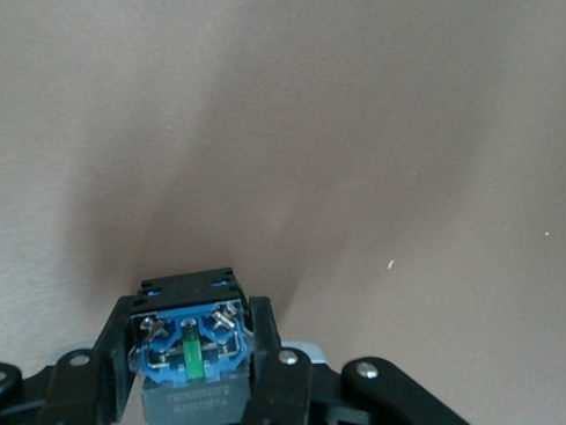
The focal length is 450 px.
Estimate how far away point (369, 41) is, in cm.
16.1
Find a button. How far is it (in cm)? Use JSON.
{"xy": [189, 350], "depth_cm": 12.7}
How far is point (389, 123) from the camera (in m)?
0.164
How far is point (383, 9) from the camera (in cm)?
16.1
